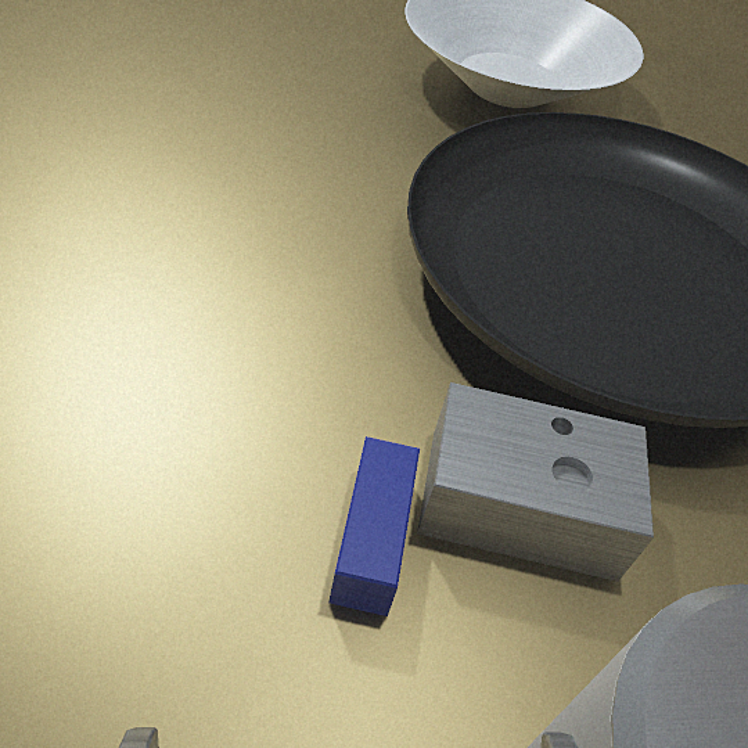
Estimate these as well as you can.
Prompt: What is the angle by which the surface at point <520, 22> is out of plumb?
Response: 51°

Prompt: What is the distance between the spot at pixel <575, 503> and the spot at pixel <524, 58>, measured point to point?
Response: 38 centimeters

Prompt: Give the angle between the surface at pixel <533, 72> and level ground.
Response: 0°

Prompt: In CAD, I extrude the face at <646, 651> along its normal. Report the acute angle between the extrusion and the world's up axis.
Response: 45°

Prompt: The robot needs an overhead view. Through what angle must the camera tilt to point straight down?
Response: 42°

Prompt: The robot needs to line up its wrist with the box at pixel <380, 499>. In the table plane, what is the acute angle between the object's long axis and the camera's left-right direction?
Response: 80°

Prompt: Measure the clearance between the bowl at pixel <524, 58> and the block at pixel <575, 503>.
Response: 23 centimeters

